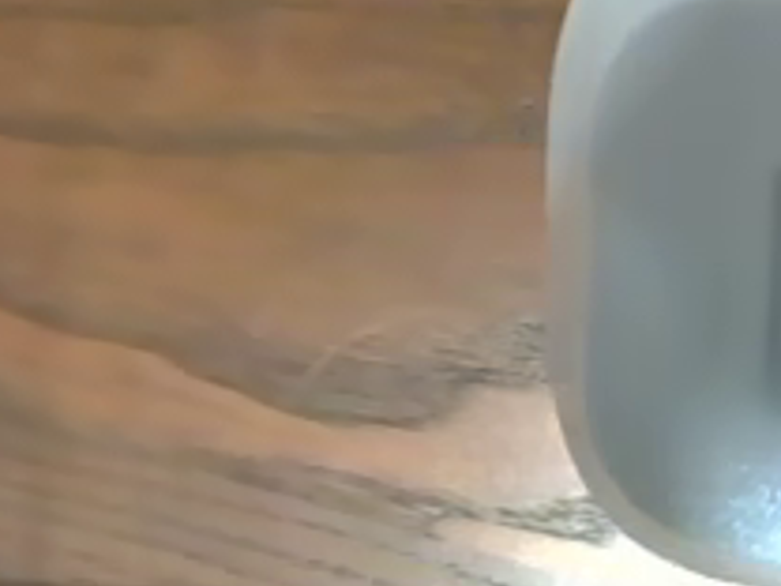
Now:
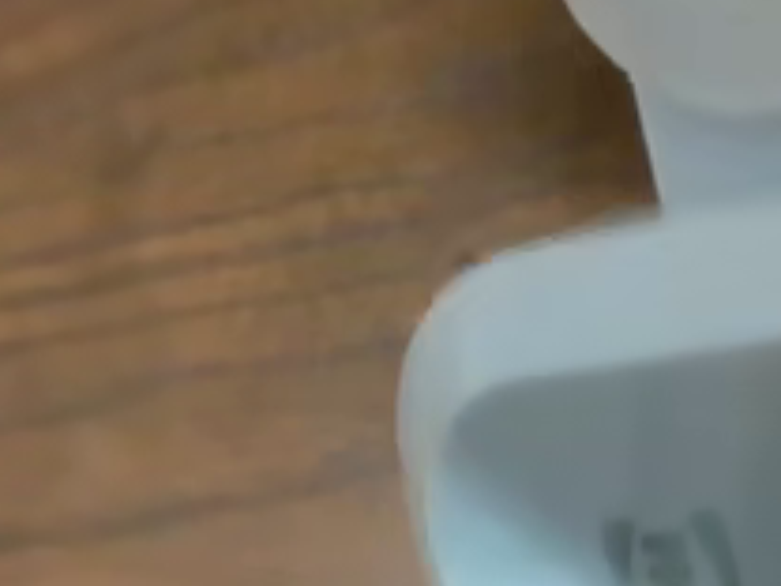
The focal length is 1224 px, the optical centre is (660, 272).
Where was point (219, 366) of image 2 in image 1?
[331, 0]
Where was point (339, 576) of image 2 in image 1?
[402, 243]
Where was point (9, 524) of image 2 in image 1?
[80, 115]
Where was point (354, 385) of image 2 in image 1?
[466, 51]
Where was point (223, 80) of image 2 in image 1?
out of view
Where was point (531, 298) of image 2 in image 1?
out of view
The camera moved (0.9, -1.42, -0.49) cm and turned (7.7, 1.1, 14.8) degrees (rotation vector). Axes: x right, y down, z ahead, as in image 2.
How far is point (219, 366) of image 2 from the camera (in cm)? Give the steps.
In image 1: (331, 0)
Lens distortion: small
Corrected for the turn = (331, 0) rotated by (-7.7, -1.1, -14.8) degrees = (274, 260)
Parallax in y = 260 − 366 = -106 px
Pixels from centre = 260 − 272 = -12 px
Depth = (focal length × move down − pixels from centre × move ahead) / parallax = (1224 × (-1.42) − (-12) × (-0.49)) / (-106) = (-1738.08 − 5.88) / (-106) = -1743.96 / (-106) = 16.5 cm
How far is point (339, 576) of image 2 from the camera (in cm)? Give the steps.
In image 1: (402, 243)
Lens distortion: small
Corrected for the turn = (402, 243) rotated by (-7.7, -1.1, -14.8) degrees = (398, 478)
Parallax in y = 478 − 576 = -98 px
Pixels from centre = 478 − 272 = 206 px
Depth = (focal length × move down − pixels from centre × move ahead) / parallax = (1224 × (-1.42) − 206 × (-0.49)) / (-98) = (-1738.08 − (-100.94)) / (-98) = -1637.14 / (-98) = 16.7 cm
